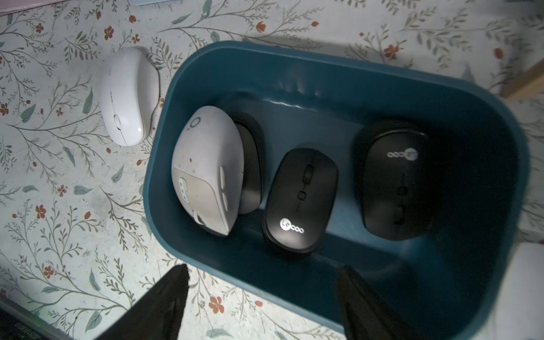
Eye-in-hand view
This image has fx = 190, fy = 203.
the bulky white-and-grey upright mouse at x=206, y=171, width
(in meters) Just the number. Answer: 0.059
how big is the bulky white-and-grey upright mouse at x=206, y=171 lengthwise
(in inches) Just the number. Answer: 3.8
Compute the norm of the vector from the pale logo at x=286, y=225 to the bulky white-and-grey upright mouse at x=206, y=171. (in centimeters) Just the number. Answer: 7.9
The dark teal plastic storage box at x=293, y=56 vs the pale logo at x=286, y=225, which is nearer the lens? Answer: dark teal plastic storage box
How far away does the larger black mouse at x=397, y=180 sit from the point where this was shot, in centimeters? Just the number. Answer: 14.9
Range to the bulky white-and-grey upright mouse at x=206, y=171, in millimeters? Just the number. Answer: 138
